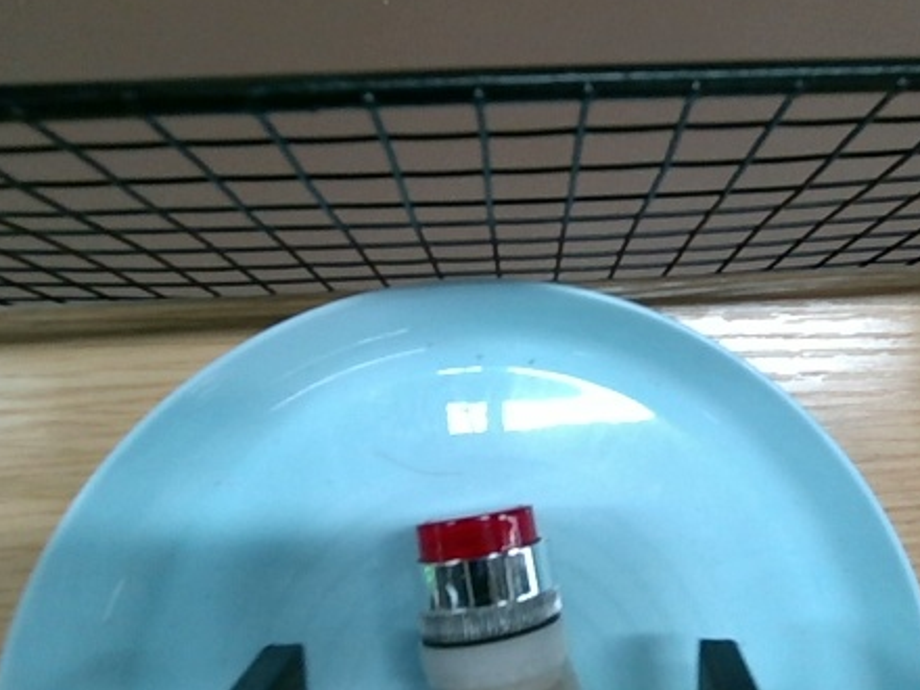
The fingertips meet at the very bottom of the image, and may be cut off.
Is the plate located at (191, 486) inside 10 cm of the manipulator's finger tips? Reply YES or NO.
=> YES
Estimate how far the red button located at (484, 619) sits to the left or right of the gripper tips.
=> From here, 0.3 cm to the left.
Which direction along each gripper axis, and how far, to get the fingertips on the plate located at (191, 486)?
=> Move the gripper 6.6 cm to the left, 3.7 cm up and 0.8 cm forward.
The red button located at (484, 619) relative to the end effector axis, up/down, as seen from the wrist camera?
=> It's 1.6 cm up.
